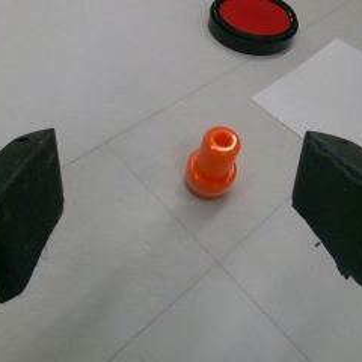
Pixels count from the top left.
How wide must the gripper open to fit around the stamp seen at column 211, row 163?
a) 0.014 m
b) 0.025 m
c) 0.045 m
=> b)
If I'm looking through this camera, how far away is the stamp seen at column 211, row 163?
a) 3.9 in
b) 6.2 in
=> b)
